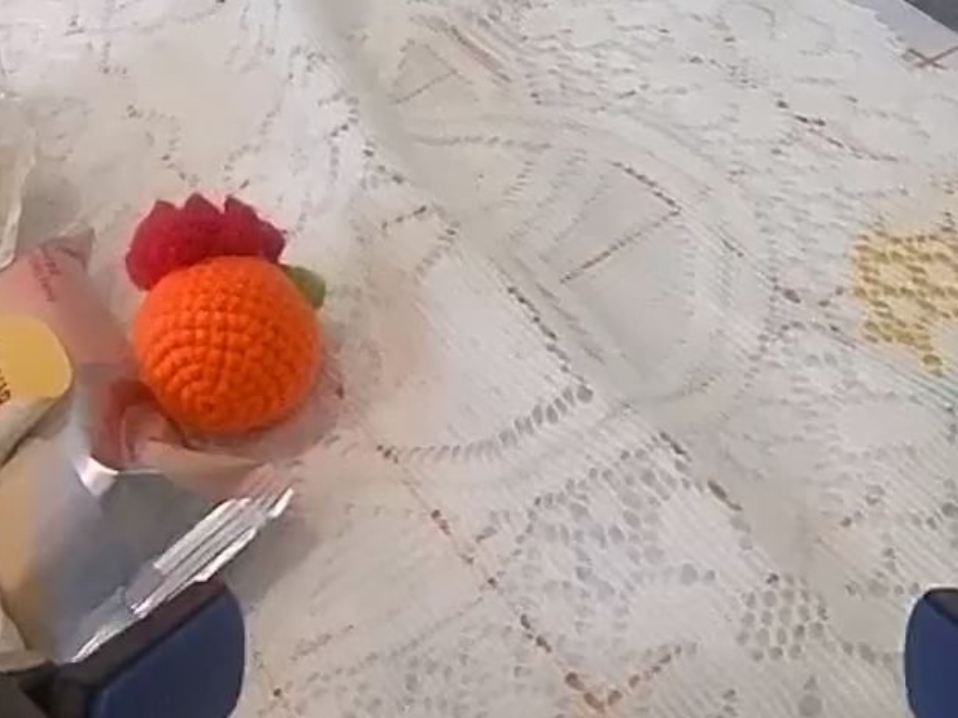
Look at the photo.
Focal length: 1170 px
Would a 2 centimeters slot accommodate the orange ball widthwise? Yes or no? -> no
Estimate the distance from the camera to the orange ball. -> 23.5 centimeters
